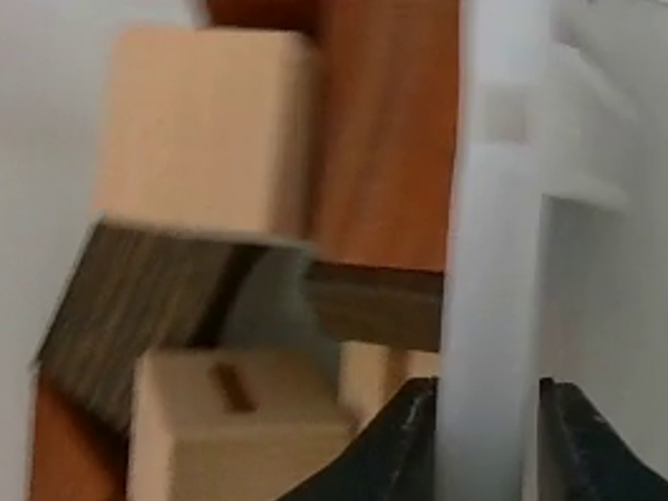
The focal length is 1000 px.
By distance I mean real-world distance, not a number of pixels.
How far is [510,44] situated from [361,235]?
0.037m

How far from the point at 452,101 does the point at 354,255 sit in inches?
1.02

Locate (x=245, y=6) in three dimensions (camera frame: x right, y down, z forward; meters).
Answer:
(-0.013, -0.038, 0.158)

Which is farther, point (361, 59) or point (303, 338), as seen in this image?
point (303, 338)

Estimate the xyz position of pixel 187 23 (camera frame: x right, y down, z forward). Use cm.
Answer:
(-2.4, -3.7, 17.0)

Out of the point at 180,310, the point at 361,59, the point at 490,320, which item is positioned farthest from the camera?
the point at 180,310

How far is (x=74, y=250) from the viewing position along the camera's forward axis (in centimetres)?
19.8

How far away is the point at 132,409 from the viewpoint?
18.3cm

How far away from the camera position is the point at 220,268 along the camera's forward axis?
0.584ft

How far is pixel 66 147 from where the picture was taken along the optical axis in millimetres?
194

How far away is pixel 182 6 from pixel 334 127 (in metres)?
0.037

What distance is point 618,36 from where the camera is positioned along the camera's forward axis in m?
0.188

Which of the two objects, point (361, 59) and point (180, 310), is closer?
point (361, 59)

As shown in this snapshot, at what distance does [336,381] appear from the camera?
0.582ft

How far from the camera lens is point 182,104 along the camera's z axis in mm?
153

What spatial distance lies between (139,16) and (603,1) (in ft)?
0.284

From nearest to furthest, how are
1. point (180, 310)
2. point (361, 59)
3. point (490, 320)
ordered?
point (490, 320) → point (361, 59) → point (180, 310)

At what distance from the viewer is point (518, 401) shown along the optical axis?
0.386ft

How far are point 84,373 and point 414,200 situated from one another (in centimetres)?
8.0

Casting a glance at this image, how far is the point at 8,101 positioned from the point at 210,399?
66mm

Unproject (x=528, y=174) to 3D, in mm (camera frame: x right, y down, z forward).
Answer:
(24, -9, 119)

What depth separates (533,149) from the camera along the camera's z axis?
0.119 meters
